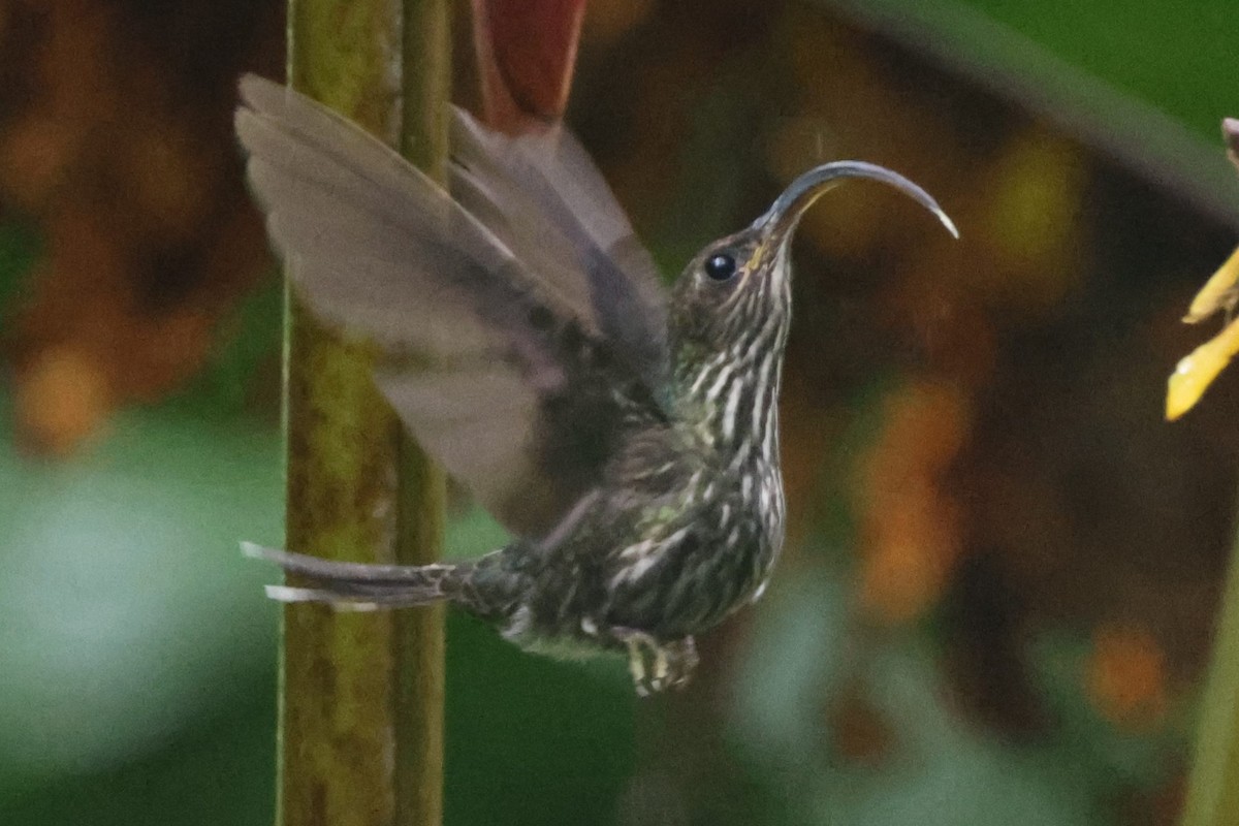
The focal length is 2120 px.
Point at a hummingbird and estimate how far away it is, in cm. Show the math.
Location: (547, 373)
Edge pixels: (250, 75), (751, 601)
Span in pixels = √((751 − 250)² + (601 − 75)²) = 726 px
Actual span ≈ 10.3 cm
Depth = focal length × actual span ÷ span in pixels = 2120 × 10.3 ÷ 726 = 30.1 cm
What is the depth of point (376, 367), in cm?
28.9
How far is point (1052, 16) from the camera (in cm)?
39.7
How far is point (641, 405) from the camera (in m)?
0.30
